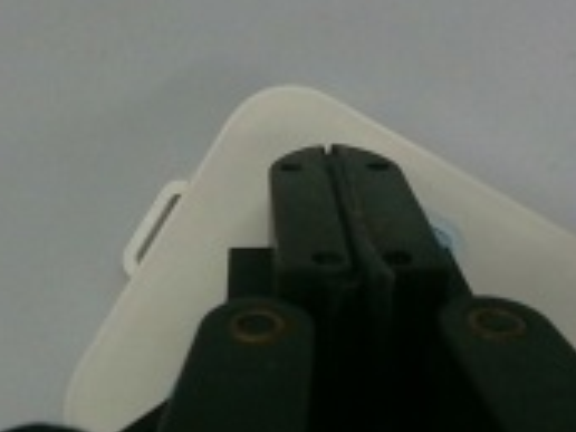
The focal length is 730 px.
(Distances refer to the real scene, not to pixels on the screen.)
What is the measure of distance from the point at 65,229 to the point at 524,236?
0.089m

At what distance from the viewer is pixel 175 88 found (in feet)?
0.485

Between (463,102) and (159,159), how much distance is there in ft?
0.203

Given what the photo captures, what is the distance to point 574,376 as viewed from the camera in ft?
0.216

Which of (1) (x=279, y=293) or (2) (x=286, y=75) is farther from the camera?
(2) (x=286, y=75)

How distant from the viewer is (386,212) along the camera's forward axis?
87mm

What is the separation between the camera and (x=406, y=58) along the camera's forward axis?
14.4 centimetres

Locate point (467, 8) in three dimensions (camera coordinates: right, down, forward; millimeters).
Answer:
(36, -42, 143)

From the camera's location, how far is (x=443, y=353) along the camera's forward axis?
73 millimetres

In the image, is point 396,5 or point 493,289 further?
point 396,5

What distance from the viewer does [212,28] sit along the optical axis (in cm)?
14.8

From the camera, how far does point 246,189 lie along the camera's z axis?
115mm

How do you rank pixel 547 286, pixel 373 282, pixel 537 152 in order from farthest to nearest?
1. pixel 537 152
2. pixel 547 286
3. pixel 373 282

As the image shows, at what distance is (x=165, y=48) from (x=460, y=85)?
0.060 m

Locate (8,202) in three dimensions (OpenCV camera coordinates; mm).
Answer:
(-58, -3, 150)

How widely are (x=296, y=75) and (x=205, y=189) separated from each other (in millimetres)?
41

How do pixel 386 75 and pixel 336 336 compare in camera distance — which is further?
pixel 386 75

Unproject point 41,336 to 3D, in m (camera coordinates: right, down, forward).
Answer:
(-0.050, 0.024, 0.147)

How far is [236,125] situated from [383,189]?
3.2cm

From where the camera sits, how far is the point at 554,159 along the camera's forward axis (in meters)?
0.141

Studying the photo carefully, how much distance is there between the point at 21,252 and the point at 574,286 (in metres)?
0.105

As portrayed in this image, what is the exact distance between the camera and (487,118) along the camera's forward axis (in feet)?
0.466

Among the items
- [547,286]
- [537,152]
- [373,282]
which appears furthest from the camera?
[537,152]
